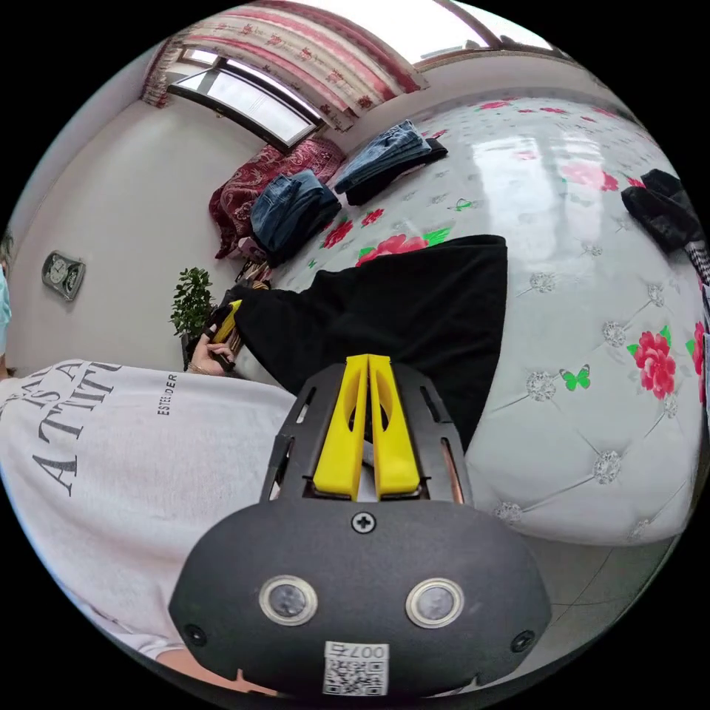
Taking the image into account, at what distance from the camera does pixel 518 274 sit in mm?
193

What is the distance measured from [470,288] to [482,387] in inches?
4.66

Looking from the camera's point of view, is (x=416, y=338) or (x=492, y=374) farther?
(x=416, y=338)

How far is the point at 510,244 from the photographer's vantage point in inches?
8.20

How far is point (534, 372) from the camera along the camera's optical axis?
0.514 feet

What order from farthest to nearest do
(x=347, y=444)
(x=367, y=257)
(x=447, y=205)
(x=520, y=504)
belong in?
(x=367, y=257)
(x=447, y=205)
(x=520, y=504)
(x=347, y=444)

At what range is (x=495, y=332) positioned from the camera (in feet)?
0.635

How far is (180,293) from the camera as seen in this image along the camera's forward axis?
2.794 ft

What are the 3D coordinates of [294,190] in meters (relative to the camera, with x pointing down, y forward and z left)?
(-0.589, 0.552, 0.214)

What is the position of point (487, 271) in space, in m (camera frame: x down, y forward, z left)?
(-0.109, 0.208, -0.158)

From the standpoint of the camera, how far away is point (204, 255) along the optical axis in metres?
1.103

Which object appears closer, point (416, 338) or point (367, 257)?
point (416, 338)

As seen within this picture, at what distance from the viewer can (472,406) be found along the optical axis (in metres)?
0.187

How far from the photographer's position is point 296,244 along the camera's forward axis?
732 mm

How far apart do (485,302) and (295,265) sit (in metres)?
0.699

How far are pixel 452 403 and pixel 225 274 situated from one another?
1.612 metres

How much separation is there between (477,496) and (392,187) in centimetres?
72.1

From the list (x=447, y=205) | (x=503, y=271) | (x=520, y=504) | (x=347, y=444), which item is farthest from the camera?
(x=447, y=205)

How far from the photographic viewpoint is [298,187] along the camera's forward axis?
553mm

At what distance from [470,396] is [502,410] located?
3.6 centimetres

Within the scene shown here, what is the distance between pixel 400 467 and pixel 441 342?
194 millimetres

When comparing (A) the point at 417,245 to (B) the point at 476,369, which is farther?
(A) the point at 417,245

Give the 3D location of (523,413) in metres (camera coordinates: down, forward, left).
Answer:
(0.048, 0.152, -0.155)
